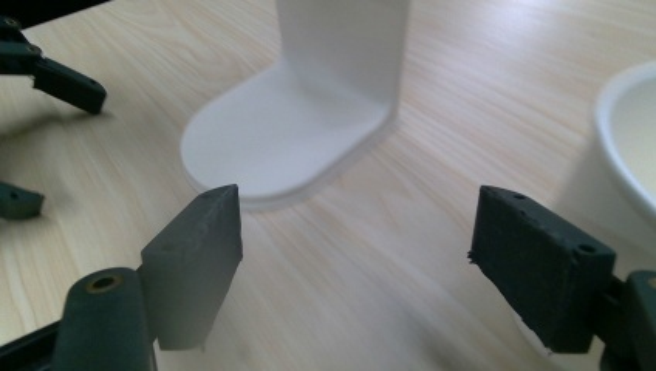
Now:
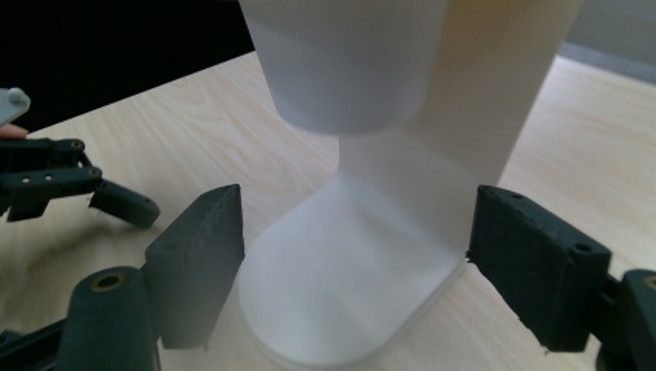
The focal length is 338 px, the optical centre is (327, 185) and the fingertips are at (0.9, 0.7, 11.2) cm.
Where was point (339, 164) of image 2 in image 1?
[281, 45]
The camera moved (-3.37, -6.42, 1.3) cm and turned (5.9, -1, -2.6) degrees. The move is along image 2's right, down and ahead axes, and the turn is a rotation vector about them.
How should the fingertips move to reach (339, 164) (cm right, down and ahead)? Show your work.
Same point in image 1: (281, 45)
Lens distortion: small
Without the rotation = (281, 45) rotated by (-5.9, 1, 2.6) degrees = (294, 83)
Disparity in y = 83 − 164 = -81 px
Pixels from centre = 83 − 185 = -102 px
Depth = (focal length × move down − pixels from centre × move ahead) / disparity = (338 × (-6.42) − (-102) × 1.3) / (-81) = (-2169.96 − (-132.6)) / (-81) = -2037.36 / (-81) = 25.2 cm
Right of the camera = (x − centre x) × depth / focal length = (339 − 327) × 25.2 / 338 = 0.9 cm
Down from the camera = (y − centre y) × depth / focal length = (164 − 185) × 25.2 / 338 = -1.6 cm
Offset = (right, down, depth) − fingertips = (0.9, -1.6, 25.2) − (0.9, 0.7, 11.2) = (0.0, -2.3, 14.0) cm
Would the fingertips close on that exact spot? no
